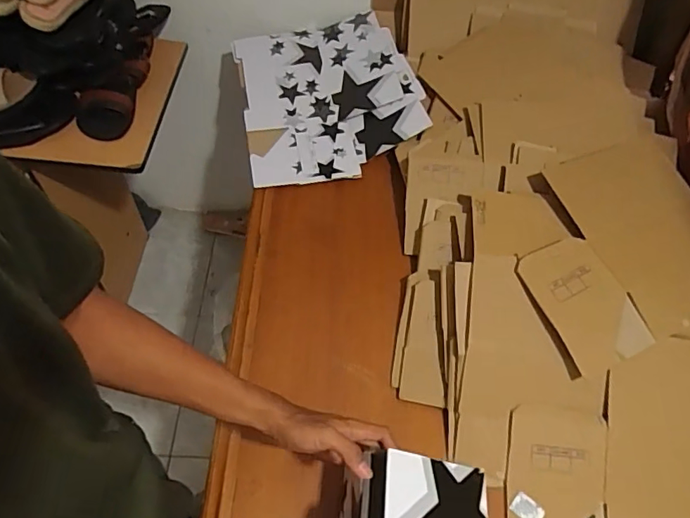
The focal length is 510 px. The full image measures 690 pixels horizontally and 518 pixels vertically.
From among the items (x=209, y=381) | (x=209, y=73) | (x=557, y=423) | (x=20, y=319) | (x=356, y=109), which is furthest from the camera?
(x=209, y=73)

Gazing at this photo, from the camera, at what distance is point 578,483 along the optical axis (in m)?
0.705

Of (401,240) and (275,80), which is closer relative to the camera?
(401,240)

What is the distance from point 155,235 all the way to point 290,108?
990 mm

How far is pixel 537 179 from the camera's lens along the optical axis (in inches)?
34.88

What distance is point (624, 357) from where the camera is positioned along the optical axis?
2.406 ft

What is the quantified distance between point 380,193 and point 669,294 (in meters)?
0.504

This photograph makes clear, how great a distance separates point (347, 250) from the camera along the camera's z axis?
900 millimetres

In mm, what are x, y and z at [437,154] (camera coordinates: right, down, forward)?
(171, -195, 927)

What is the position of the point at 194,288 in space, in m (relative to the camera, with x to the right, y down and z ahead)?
(-0.509, 0.095, 1.740)

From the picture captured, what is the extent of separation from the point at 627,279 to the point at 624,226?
105mm

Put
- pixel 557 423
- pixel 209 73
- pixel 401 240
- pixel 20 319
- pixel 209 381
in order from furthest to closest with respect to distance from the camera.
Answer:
1. pixel 209 73
2. pixel 401 240
3. pixel 557 423
4. pixel 209 381
5. pixel 20 319

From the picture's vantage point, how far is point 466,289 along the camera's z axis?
764mm

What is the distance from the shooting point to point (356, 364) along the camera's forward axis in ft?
2.603

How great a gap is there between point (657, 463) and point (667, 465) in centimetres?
1.5

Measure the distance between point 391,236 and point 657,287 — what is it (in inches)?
16.99

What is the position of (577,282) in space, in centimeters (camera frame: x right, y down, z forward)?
(35.2, 3.4, 76.4)

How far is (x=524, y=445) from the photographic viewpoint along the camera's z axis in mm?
719

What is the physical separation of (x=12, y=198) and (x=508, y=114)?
852mm

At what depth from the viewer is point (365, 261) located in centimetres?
89.0

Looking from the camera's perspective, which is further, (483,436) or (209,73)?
(209,73)

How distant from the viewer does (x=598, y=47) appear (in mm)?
1081

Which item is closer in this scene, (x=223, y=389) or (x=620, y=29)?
(x=223, y=389)
